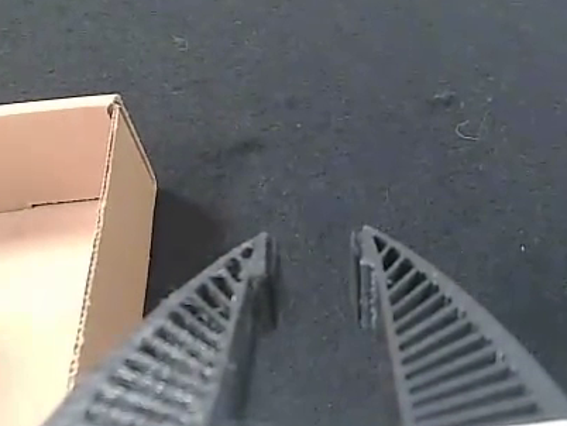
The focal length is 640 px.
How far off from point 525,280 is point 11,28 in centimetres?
28.4

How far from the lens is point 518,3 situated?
294mm

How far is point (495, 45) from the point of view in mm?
281

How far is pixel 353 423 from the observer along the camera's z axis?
0.199 meters

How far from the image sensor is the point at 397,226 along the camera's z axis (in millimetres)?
235

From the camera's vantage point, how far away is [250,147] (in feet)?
0.885

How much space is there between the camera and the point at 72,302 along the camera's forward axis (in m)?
0.238

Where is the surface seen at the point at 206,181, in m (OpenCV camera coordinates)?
(-0.031, -0.013, 0.262)

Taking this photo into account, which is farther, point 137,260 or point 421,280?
point 137,260

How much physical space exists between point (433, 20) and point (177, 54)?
12.6 cm

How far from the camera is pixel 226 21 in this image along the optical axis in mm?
321

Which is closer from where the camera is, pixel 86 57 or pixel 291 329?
pixel 291 329

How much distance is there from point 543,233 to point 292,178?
98mm

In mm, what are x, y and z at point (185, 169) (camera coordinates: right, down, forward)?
(-40, -18, 267)

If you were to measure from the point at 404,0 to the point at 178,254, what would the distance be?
17.0 centimetres

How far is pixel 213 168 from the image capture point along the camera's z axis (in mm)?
266

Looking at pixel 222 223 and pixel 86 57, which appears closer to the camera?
pixel 222 223

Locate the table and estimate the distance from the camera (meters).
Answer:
(532,120), 0.252 meters
